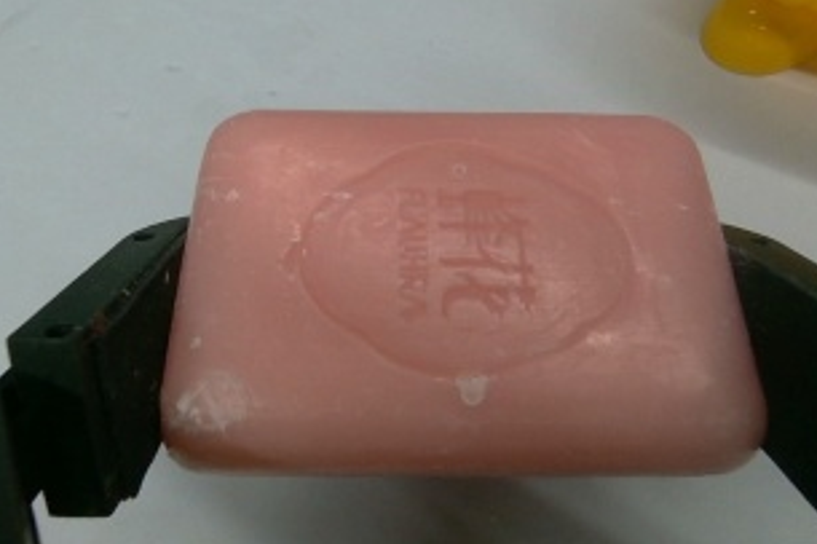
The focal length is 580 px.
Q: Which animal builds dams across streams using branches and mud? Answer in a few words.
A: The beaver
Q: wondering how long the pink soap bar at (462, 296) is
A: around 7.4 cm
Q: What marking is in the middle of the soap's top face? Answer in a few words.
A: Embossed lettering inside an outline
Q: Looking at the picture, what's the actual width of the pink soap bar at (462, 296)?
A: around 5.0 cm
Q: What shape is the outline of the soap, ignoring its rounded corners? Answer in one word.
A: Rectangular
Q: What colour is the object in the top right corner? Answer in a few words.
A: Bright yellow
